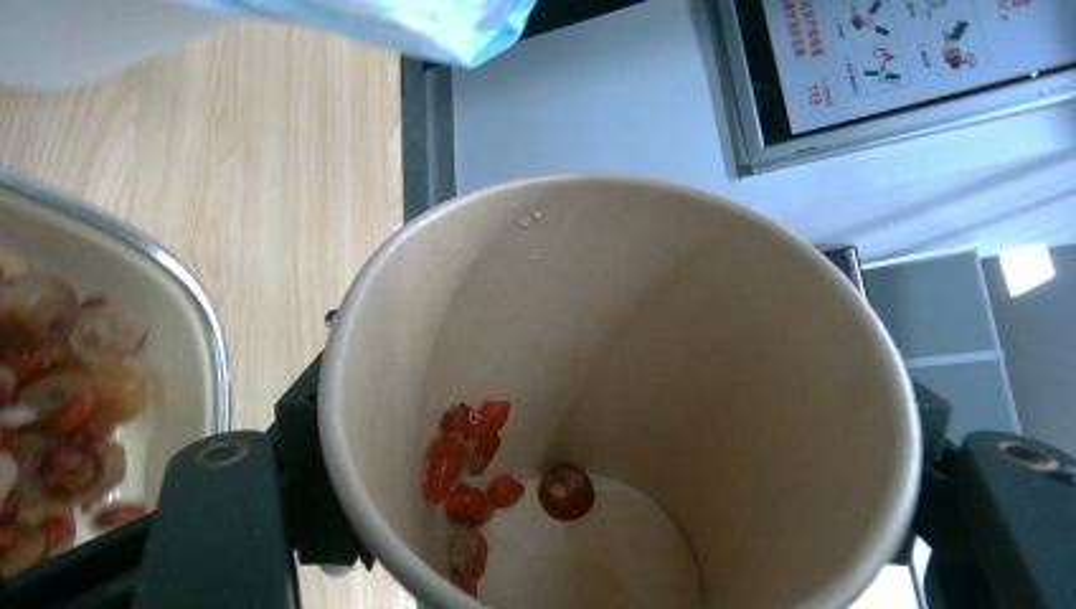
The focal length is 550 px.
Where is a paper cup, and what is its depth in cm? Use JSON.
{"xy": [623, 392], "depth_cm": 13.0}
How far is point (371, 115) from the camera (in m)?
0.49
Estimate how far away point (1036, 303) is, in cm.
173.4
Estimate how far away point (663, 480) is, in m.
0.14
